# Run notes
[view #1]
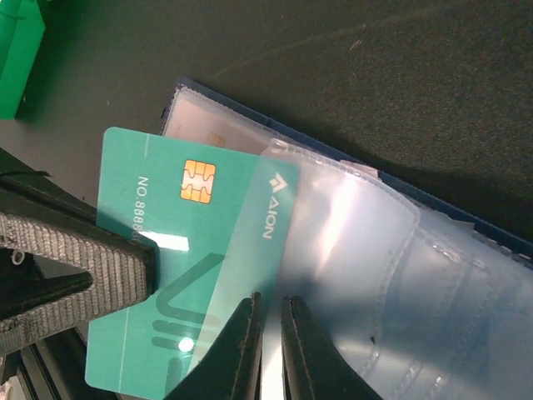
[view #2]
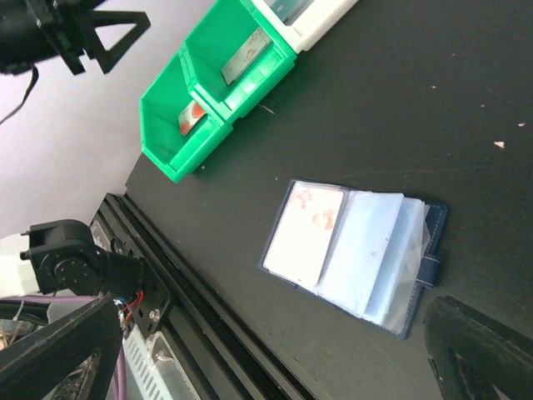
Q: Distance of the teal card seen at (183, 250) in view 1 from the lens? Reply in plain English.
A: The estimated depth of the teal card seen at (183, 250) in view 1 from the camera is 9.6 cm.
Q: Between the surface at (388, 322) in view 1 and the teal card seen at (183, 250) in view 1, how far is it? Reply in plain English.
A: The vector from the teal card seen at (183, 250) in view 1 to the surface at (388, 322) in view 1 has a length of 5.9 cm.
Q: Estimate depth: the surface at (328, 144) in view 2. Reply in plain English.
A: Relative to the camera, the surface at (328, 144) in view 2 sits at a depth of 33.7 cm.
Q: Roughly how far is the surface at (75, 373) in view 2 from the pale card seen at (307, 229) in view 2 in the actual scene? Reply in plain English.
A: The actual distance between the surface at (75, 373) in view 2 and the pale card seen at (307, 229) in view 2 is close to 24.7 cm.
